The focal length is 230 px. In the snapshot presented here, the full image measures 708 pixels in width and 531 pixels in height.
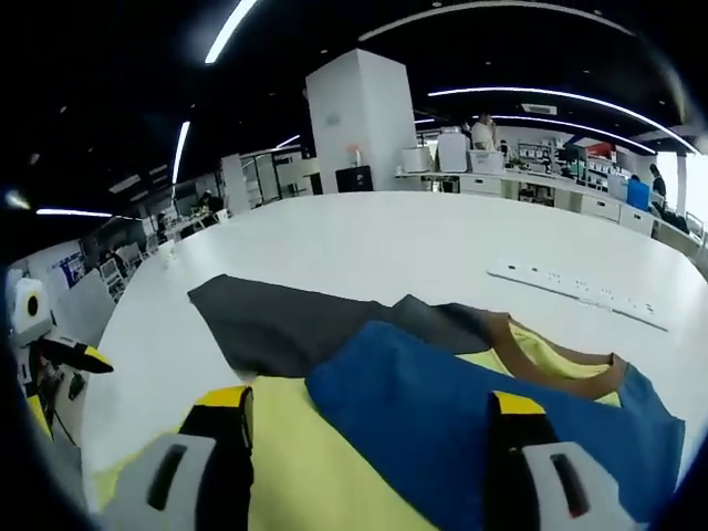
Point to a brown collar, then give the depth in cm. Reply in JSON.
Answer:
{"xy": [548, 361], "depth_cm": 12.7}

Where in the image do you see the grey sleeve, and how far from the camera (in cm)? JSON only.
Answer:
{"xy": [288, 321], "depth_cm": 23.1}

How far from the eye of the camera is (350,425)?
0.12 metres

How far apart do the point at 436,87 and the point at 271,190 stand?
14.883 feet

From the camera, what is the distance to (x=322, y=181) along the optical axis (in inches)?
112.26

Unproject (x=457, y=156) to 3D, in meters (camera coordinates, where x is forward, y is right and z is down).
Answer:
(1.826, 0.846, -1.181)

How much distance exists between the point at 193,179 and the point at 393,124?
5008mm

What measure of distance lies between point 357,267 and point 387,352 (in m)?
0.18

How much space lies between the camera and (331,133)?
7.879 feet

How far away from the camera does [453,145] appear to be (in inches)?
70.39

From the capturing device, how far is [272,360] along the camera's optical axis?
0.18 meters

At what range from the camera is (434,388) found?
5.32 inches

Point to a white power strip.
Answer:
[580,290]

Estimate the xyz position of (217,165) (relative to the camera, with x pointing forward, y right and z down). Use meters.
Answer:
(4.402, -3.731, -2.949)

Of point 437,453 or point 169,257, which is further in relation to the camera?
point 169,257

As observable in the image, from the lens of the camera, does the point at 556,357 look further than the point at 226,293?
No

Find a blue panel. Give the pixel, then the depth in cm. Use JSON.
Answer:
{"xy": [465, 426], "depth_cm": 10.7}

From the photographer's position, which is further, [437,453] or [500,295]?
[500,295]

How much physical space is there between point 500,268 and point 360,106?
2.62m

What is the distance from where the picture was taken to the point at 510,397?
0.08m

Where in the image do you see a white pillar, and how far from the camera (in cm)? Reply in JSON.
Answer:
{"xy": [360, 122], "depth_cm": 212.9}

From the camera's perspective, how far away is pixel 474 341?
0.557 ft
